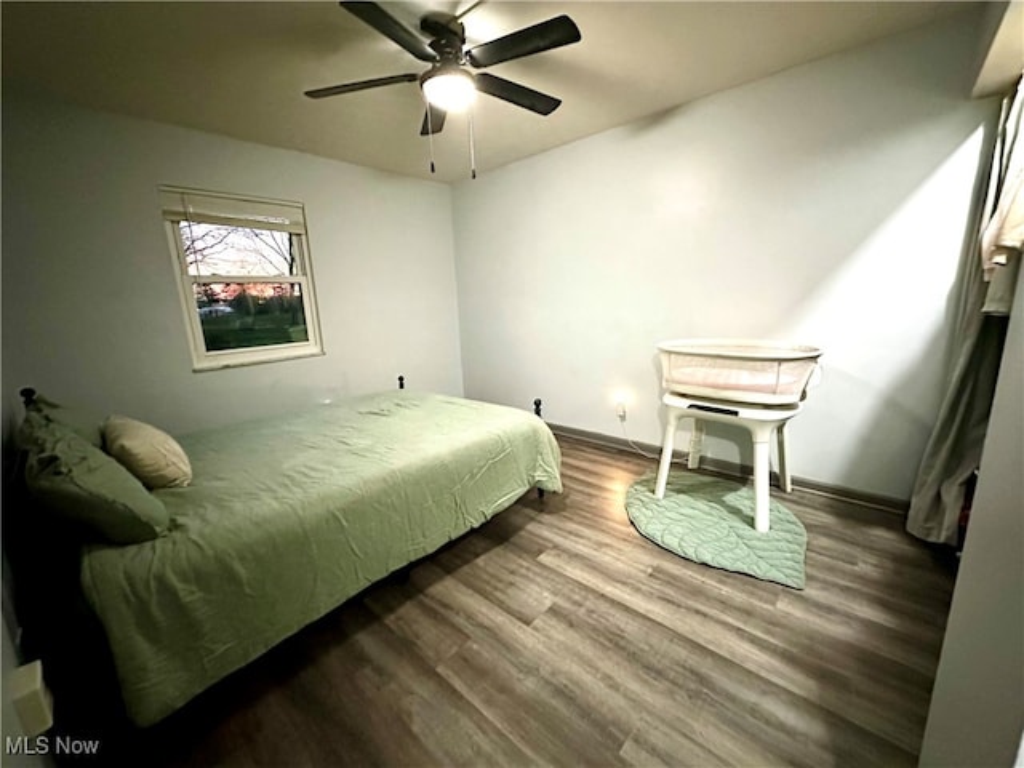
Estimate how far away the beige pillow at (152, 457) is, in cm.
158.2
